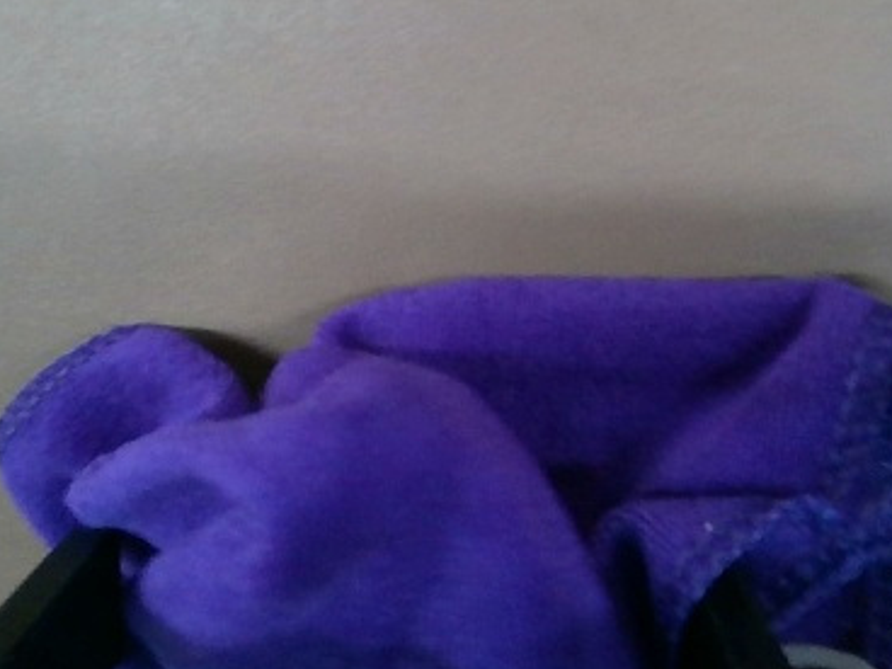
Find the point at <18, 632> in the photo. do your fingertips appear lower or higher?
In the photo, the fingertips appear higher than the point at <18, 632>.
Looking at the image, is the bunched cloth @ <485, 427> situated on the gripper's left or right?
The bunched cloth @ <485, 427>? right.
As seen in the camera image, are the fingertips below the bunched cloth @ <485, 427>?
Yes.
